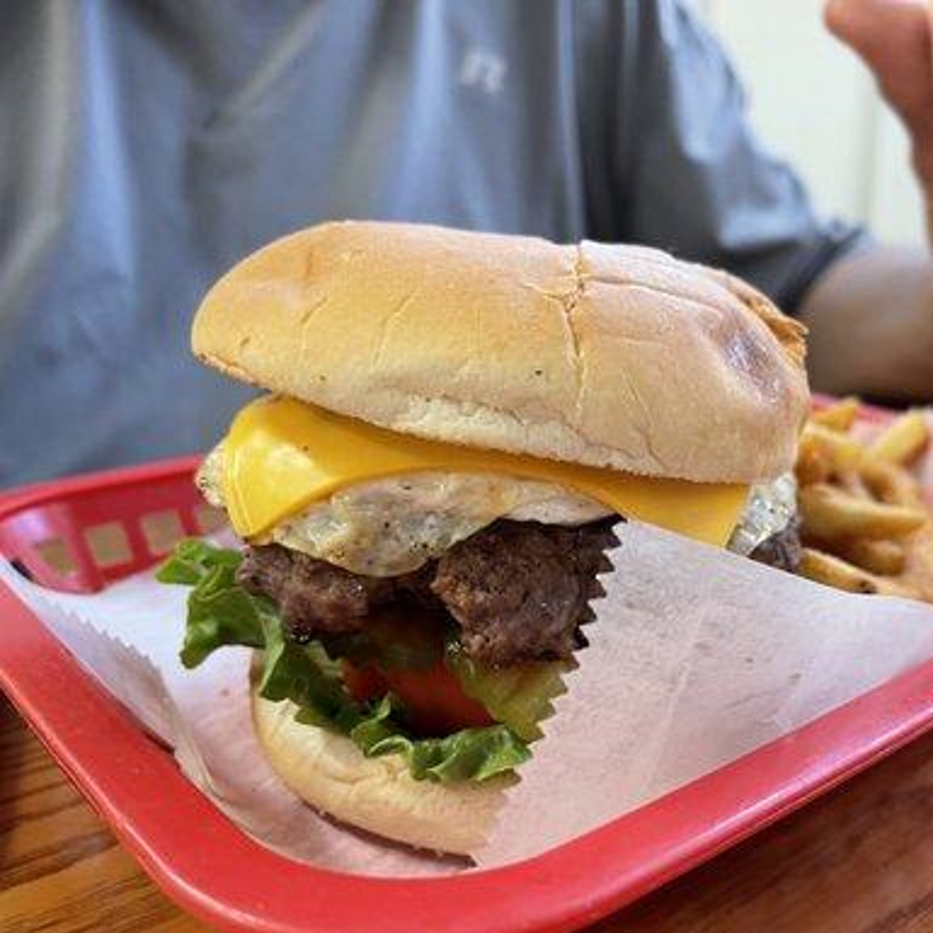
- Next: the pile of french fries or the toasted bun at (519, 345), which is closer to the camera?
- the toasted bun
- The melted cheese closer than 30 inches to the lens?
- yes
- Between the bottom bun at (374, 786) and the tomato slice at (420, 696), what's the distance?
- 1 inch
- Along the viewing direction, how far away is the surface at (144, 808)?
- 11 inches
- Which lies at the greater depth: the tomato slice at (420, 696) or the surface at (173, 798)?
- the tomato slice at (420, 696)
